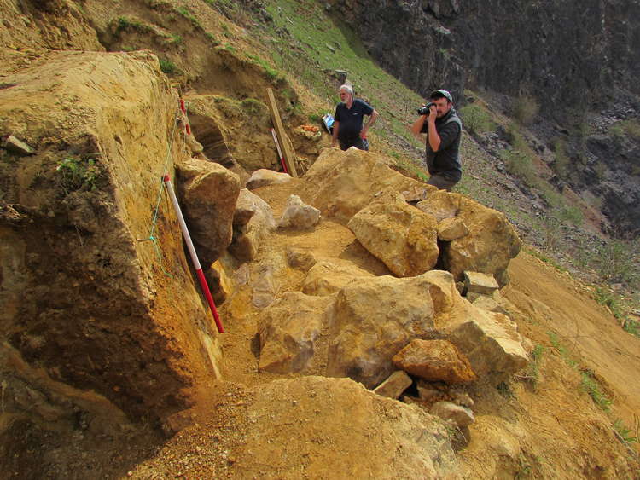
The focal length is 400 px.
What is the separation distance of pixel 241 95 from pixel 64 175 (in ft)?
24.0

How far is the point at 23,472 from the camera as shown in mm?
2002

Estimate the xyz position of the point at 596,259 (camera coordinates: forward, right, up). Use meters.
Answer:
(19.20, 13.21, -0.94)

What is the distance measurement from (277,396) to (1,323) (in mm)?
1514

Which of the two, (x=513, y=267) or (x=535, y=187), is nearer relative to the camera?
(x=513, y=267)

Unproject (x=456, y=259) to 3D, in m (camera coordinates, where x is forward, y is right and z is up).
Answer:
(4.66, 1.58, -0.23)

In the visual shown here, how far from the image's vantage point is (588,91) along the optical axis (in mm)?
41312

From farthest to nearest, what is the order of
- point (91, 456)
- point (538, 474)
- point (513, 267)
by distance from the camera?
point (513, 267)
point (538, 474)
point (91, 456)

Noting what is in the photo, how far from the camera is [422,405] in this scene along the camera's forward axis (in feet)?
9.37

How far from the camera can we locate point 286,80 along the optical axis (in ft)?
30.3

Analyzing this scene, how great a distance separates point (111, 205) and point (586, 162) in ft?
142

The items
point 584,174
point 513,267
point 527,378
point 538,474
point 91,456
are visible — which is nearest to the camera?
point 91,456

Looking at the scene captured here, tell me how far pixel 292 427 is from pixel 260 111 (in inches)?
285

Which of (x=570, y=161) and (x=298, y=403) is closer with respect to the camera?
(x=298, y=403)

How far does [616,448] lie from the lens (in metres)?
3.53

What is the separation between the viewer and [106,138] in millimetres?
2211

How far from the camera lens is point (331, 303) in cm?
348

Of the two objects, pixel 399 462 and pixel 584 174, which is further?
pixel 584 174

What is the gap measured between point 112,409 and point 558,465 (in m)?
3.13

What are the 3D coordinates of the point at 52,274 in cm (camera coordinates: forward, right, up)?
(204, -136, -17)

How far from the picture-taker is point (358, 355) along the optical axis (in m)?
3.00

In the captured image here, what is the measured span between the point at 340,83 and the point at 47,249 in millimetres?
17534

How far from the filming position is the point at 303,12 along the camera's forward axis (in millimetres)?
27031
